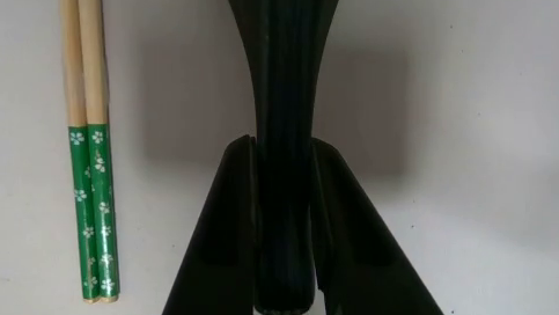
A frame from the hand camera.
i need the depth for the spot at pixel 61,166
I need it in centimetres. about 15.3 centimeters
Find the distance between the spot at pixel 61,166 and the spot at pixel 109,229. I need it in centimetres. about 3.3 centimeters
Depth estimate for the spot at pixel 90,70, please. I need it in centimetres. about 13.9 centimeters
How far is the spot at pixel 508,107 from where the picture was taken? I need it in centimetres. about 15.9 centimeters
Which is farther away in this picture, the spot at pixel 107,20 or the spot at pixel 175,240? the spot at pixel 175,240
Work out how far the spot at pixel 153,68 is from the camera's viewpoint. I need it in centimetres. about 14.6 centimeters
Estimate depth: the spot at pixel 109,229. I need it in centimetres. about 15.2 centimeters
